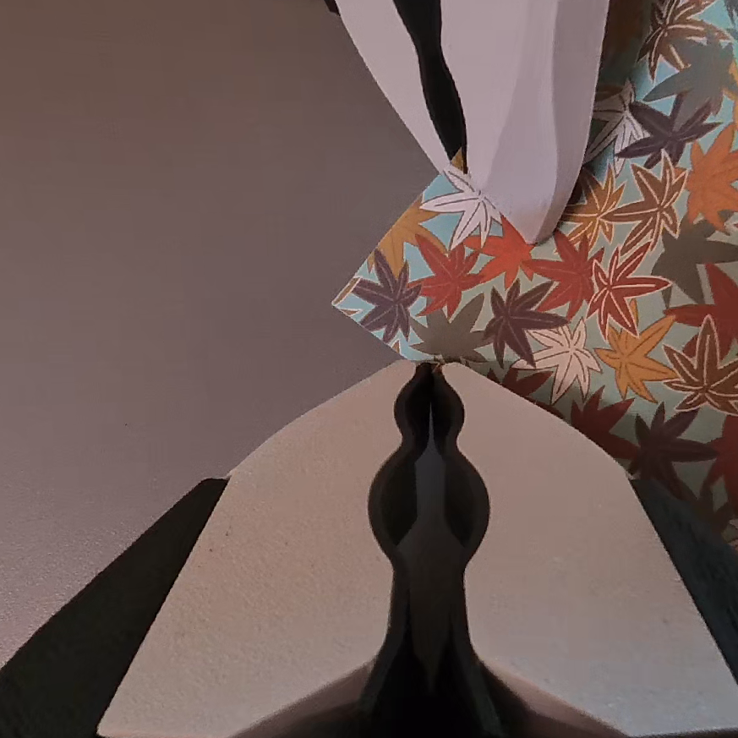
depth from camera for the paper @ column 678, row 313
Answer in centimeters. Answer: ~12.7 cm
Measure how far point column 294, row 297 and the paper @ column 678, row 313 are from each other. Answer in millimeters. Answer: ~81 mm
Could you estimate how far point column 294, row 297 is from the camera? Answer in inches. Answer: ~6.1 in
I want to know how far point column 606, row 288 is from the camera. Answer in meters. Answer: ~0.136 m
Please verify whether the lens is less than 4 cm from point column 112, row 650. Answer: Nope
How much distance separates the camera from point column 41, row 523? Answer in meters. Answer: ~0.143 m
